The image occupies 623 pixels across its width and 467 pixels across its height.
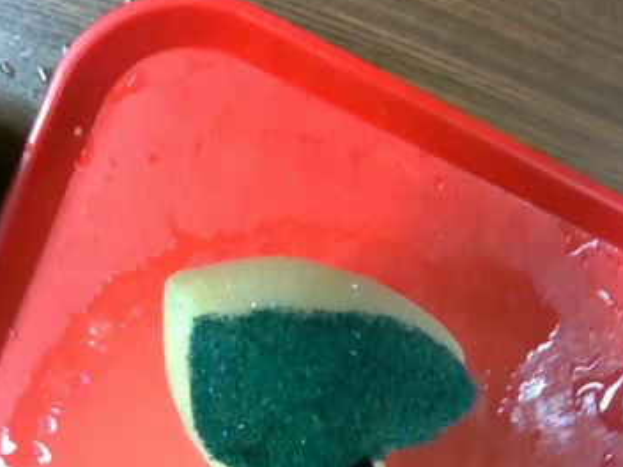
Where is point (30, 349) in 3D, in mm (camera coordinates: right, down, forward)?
(-100, 41, 201)

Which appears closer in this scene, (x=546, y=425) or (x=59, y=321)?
(x=59, y=321)

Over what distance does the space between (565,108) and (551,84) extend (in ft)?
0.04

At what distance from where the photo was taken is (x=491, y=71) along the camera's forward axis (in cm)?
21.8

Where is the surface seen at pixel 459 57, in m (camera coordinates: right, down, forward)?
(0.055, -0.065, 0.216)

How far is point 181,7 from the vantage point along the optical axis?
185 mm

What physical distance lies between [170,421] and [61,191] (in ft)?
0.30

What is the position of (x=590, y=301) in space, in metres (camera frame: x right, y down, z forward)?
(0.111, 0.027, 0.228)

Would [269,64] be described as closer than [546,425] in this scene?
Yes

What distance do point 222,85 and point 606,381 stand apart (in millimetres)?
191

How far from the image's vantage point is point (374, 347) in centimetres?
8.5

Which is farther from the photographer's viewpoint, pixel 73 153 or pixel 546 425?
pixel 546 425

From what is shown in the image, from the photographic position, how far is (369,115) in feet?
0.68

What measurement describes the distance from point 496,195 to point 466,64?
5.0 cm

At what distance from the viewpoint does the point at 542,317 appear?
226 millimetres

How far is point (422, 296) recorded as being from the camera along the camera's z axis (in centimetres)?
21.9

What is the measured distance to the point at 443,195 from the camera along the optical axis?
0.22 m

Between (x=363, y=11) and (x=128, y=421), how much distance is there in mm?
172

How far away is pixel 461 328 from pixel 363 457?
5.82 inches

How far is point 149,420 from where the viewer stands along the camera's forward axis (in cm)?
20.9

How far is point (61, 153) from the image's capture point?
0.628ft
